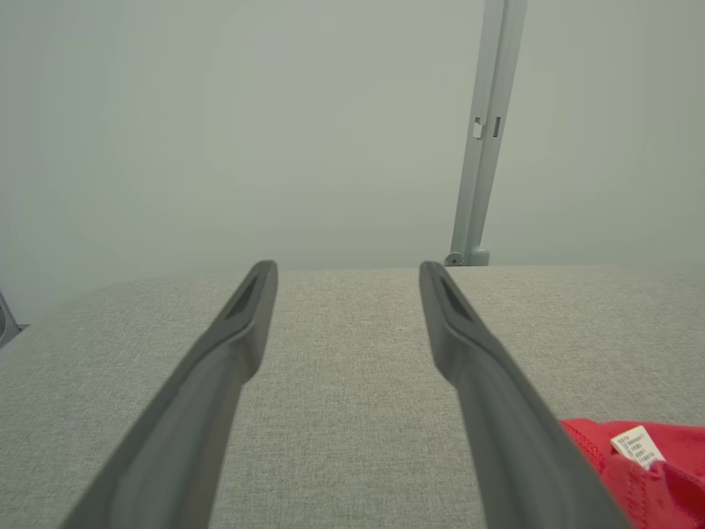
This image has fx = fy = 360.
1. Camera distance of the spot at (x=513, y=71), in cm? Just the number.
60.9
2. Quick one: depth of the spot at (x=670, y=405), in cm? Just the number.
24.9
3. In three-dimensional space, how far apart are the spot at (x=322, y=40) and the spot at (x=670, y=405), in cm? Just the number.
61.3
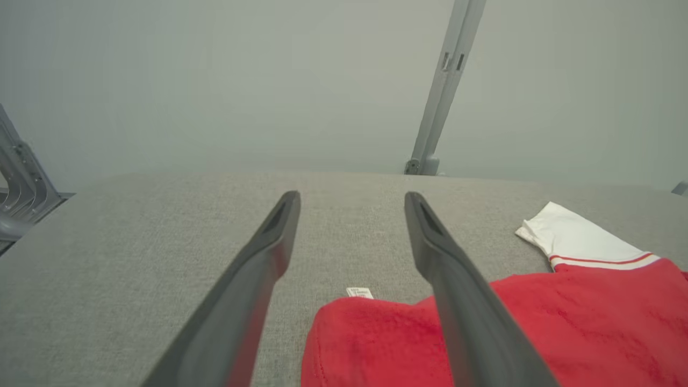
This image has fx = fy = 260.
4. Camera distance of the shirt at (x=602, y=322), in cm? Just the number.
21.2
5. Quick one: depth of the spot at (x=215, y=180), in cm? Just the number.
34.4
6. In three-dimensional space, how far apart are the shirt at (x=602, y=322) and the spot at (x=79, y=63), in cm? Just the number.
90.8
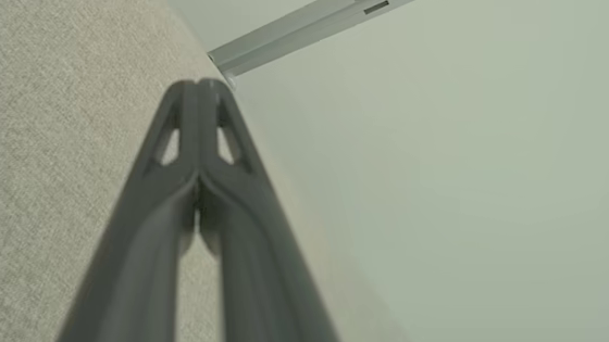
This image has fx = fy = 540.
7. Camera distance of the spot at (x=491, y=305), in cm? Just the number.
121.1
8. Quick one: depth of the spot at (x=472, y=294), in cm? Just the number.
118.6
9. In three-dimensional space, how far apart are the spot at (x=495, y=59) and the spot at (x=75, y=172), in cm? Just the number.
71.3
